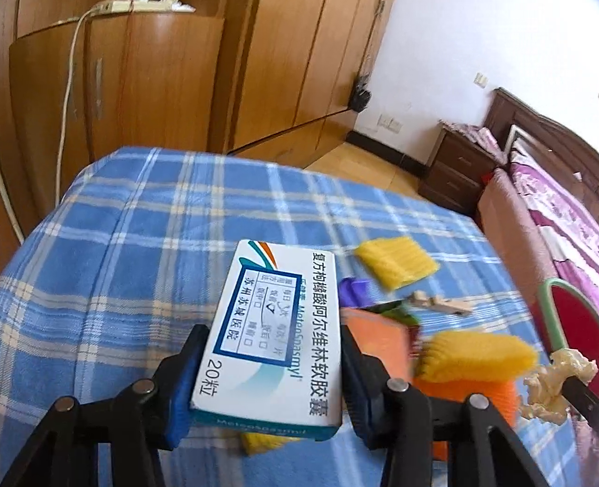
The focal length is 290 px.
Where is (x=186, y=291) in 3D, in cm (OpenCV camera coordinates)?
(-7.9, 3.4, 18.9)

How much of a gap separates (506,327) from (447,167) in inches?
66.32

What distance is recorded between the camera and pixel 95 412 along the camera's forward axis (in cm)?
5.4

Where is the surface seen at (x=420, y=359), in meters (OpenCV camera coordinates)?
(0.075, 0.069, 0.154)

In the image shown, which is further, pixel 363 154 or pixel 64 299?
pixel 363 154

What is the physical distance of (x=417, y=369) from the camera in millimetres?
150

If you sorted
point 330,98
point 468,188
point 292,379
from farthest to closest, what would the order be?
point 468,188 > point 330,98 > point 292,379

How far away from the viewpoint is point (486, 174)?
1.538 meters

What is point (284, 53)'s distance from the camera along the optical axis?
0.764m

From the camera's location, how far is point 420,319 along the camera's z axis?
23.2 cm

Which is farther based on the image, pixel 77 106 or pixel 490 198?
pixel 490 198

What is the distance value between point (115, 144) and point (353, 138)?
1.936 m

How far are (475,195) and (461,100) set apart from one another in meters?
0.711

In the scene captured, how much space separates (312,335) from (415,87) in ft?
7.252

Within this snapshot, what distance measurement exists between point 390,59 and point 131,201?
7.061ft

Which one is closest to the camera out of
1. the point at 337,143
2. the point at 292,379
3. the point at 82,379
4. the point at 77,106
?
the point at 292,379

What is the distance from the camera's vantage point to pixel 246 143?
86.9cm

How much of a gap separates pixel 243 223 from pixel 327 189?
0.137 metres

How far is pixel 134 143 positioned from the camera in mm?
584

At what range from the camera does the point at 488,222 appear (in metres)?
1.322

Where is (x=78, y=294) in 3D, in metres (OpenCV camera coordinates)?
(-0.154, 0.034, 0.153)

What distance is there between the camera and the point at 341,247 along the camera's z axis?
0.273 meters
